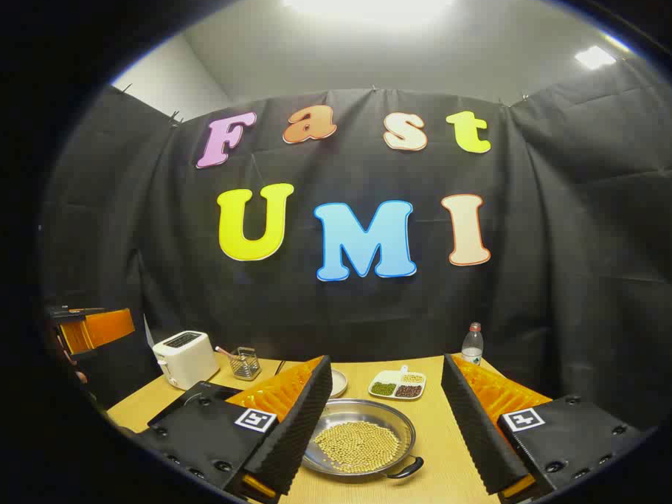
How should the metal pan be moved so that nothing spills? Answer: Keep it level and move slowly.
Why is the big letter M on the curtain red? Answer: It's not red; it's blue.
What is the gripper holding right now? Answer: The gripper is open and isn't holding anything.
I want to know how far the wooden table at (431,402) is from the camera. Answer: about 47.2 centimeters
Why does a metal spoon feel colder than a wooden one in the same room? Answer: Metal conducts heat away from your hand faster than wood does.
